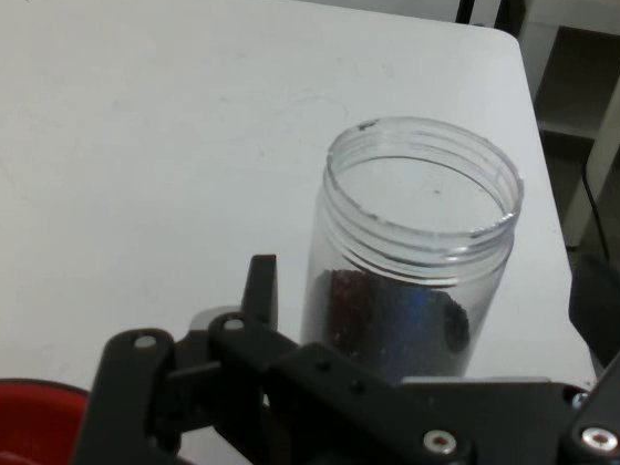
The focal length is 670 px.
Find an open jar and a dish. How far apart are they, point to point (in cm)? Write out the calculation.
Open jar: pixel (415, 255), depth ≈ 18.6 cm
Dish: pixel (11, 420), depth ≈ 26.6 cm
Gap in the image plane ≈ 16.4 cm
Depth gap = 26.6 − 18.6 = 8.0 cm
Total distance = √(gap in the image plane² + depth gap²) = √(16.4² + 8.0²) = 18.2 cm
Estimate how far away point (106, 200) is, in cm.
45.2
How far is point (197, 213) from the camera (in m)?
0.450
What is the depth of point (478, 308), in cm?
21.1
